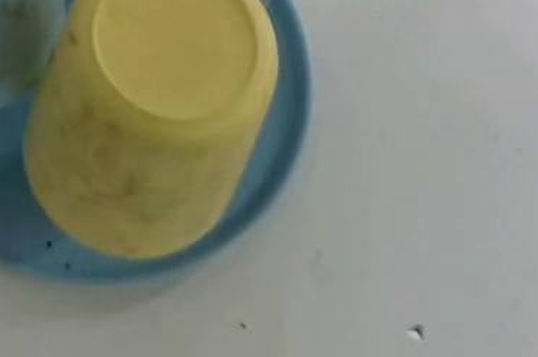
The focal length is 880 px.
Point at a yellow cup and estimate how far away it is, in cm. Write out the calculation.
Position in the image: (153, 100)
Opposite edges: (51, 64), (253, 142)
Size in the image = √((253 − 51)² + (142 − 64)²) = 217 px
True size ≈ 6.5 cm
Distance from the camera = focal length × true size ÷ size in the image = 880 × 6.5 ÷ 217 = 26.4 cm
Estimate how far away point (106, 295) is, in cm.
37.3
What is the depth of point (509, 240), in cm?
41.2
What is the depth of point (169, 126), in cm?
24.1
